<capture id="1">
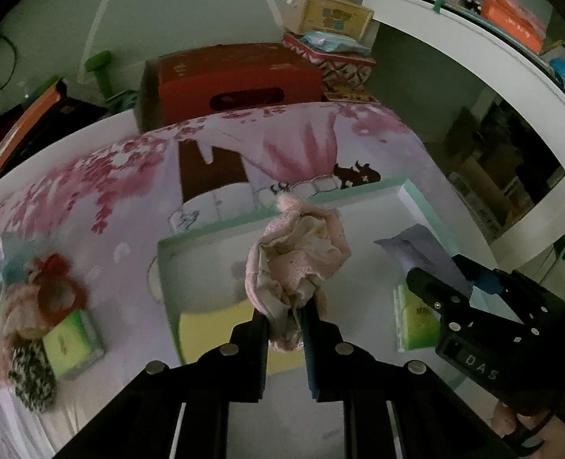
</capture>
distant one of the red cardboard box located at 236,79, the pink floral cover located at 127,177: The red cardboard box
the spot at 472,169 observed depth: 19.3 inches
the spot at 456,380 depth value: 6.6 inches
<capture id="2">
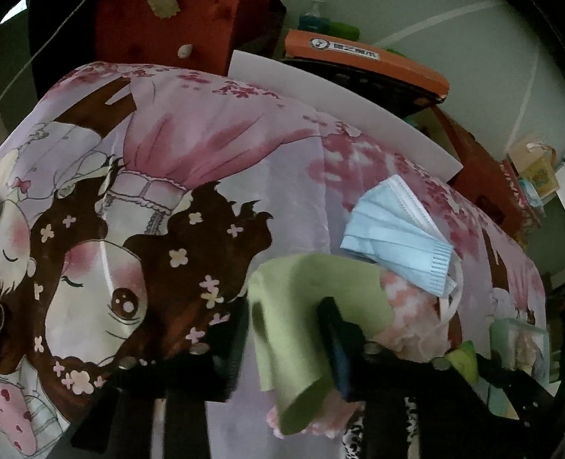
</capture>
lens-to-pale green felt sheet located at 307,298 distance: 4.2 inches
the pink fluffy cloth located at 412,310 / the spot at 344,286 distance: 1.7 inches
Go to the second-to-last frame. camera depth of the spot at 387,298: 8.4 inches
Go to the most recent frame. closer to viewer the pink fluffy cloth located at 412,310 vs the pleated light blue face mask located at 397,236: The pink fluffy cloth
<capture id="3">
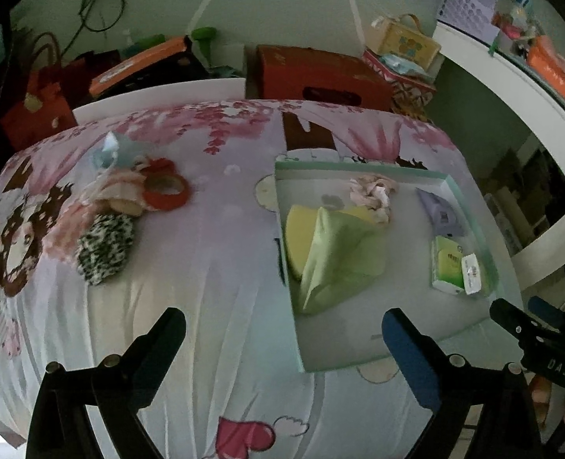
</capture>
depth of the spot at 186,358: 7.1 inches
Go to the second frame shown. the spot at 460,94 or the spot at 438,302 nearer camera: The spot at 438,302
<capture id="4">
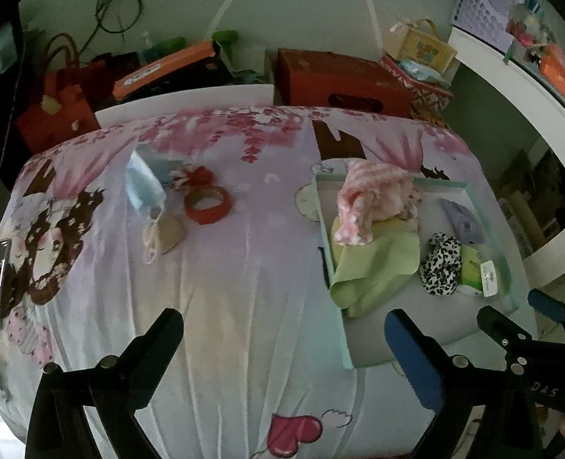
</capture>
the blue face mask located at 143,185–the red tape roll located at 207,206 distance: 3.5 inches
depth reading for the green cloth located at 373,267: 8.4 inches
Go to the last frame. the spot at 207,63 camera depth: 14.5 inches
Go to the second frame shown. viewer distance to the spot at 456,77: 16.0 inches
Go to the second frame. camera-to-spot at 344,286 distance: 4.8 inches
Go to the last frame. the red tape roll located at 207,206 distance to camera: 11.6 inches
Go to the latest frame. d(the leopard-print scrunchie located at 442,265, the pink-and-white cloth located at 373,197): 4.6 inches
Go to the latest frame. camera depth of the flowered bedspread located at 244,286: 9.5 inches
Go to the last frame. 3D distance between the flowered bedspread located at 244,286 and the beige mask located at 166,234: 4.2 inches
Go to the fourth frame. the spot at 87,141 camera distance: 14.2 inches
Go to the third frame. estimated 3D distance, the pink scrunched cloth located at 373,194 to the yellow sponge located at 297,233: 4.6 inches
